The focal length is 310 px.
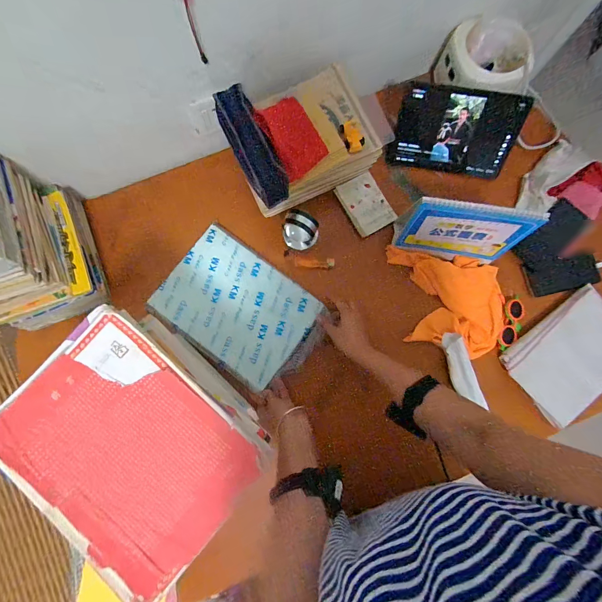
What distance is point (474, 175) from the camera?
67.3cm

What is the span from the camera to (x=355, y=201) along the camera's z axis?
0.667 m

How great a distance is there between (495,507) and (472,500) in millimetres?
22

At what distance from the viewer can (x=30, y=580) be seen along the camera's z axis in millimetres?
897

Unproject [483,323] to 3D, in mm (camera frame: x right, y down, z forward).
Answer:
(367, 45, 624)

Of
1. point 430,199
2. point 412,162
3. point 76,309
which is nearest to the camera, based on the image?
point 430,199

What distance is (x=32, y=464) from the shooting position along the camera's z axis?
1.160 feet

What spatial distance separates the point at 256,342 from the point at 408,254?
362 millimetres

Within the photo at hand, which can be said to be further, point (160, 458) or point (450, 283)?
point (450, 283)

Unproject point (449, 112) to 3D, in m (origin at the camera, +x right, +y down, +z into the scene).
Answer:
(0.293, -0.371, 0.609)

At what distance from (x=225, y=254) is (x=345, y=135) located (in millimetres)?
326

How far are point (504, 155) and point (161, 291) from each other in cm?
75.7

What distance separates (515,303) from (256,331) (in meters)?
0.532

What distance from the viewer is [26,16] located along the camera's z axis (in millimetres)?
604

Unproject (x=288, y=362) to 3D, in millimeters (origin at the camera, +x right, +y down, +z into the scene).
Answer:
(-24, 122, 612)

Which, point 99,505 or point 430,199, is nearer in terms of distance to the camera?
point 99,505

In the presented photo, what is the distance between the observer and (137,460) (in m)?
0.371

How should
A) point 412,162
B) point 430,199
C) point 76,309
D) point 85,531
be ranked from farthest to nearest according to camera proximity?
point 412,162
point 76,309
point 430,199
point 85,531

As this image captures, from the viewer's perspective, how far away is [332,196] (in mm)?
667

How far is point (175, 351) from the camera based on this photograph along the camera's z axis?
0.459 meters

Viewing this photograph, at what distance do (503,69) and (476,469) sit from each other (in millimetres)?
746

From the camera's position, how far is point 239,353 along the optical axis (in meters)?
0.612

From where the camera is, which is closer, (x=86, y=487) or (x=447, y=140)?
(x=86, y=487)
